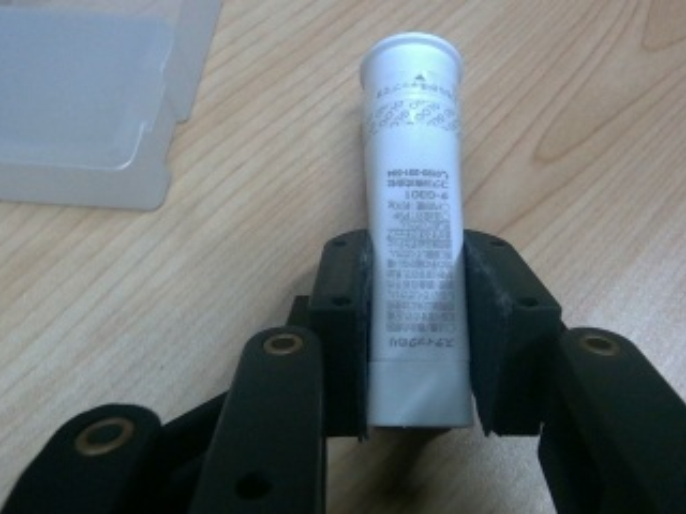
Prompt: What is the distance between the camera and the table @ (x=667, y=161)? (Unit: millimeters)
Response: About 130 millimeters

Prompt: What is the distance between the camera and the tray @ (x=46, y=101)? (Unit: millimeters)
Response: About 105 millimeters

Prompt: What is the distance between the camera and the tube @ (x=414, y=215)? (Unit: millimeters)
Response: About 93 millimeters

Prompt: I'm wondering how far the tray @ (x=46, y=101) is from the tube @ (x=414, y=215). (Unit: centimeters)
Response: About 8.8 centimeters

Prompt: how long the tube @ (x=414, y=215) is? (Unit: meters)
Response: About 0.079 meters

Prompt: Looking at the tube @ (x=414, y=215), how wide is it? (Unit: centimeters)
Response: About 1.8 centimeters

